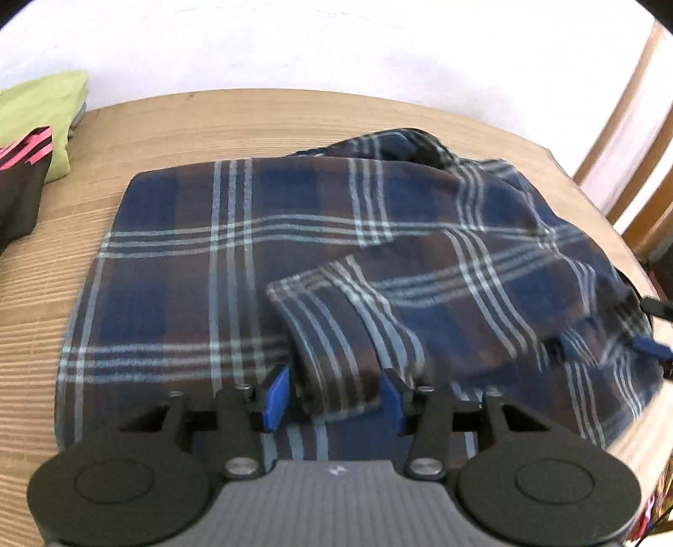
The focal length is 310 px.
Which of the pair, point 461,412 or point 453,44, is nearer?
point 461,412

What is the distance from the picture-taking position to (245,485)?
0.052 m

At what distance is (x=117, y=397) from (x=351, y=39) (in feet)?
2.168

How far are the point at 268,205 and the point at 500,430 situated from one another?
283mm

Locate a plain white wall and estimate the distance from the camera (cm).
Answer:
(336, 42), 46.1 cm

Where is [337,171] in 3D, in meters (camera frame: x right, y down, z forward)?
(0.000, -0.134, 0.332)

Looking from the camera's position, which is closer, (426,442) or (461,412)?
(426,442)

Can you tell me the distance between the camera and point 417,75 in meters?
0.554

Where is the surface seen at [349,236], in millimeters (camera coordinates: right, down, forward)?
(11, -54, 300)

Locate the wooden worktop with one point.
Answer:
[51,294]

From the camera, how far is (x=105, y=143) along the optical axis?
0.348m

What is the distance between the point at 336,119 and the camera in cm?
48.5

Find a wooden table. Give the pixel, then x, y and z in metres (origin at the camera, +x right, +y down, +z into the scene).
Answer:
(294, 122), at (-0.070, -0.275, 0.451)

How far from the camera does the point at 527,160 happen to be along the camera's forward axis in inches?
24.68

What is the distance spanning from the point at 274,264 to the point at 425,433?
0.217 metres

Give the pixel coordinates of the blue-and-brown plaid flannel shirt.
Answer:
[260, 261]

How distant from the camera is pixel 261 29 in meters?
0.404

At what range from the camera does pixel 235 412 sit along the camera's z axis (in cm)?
8.2

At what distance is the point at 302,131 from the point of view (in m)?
0.435

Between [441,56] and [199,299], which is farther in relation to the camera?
[441,56]

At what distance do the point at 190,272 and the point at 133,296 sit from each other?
0.178 ft
